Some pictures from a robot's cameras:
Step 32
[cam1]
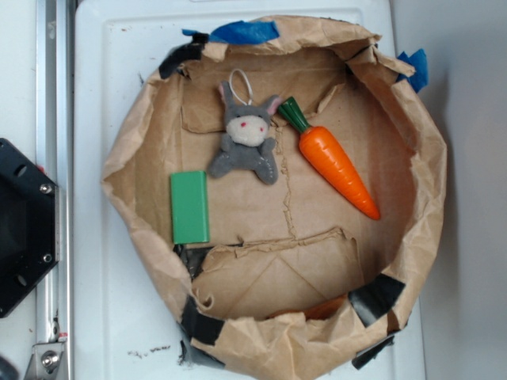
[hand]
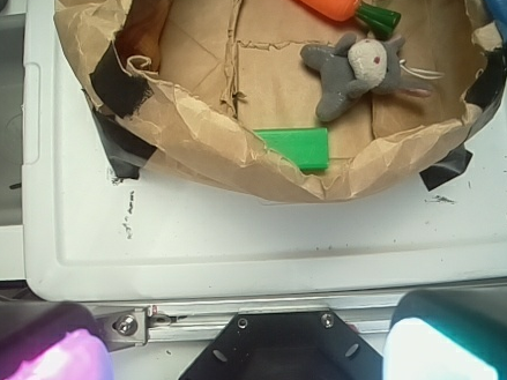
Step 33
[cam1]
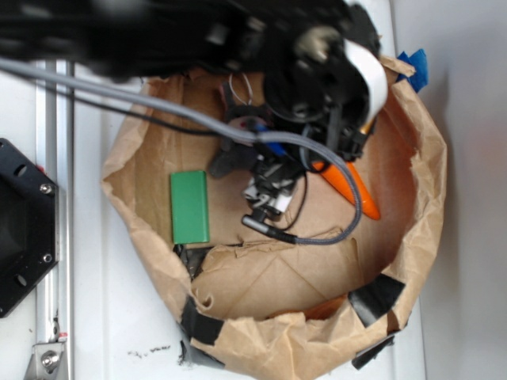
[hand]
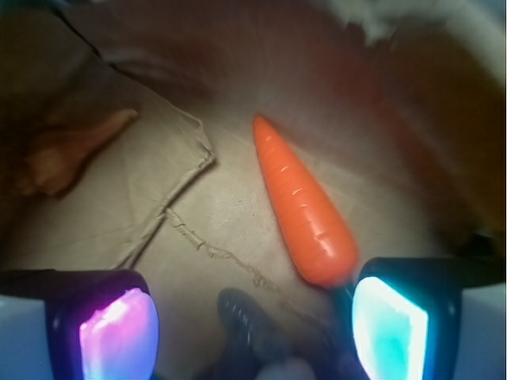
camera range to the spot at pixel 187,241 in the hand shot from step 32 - 29 cm.
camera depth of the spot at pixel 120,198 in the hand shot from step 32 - 29 cm.
